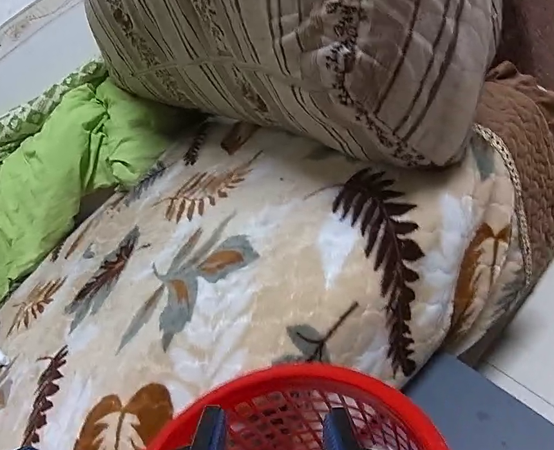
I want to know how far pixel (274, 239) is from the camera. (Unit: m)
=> Somewhere near 0.359 metres.
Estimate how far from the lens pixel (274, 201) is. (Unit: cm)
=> It's 41.5 centimetres away.
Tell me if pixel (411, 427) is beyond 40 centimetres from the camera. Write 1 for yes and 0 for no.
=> 0
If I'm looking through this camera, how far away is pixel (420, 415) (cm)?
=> 16.8 centimetres from the camera.
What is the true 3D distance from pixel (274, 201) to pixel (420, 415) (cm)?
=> ~28.2 centimetres
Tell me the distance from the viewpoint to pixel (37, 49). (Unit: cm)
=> Looks like 93.1 centimetres.
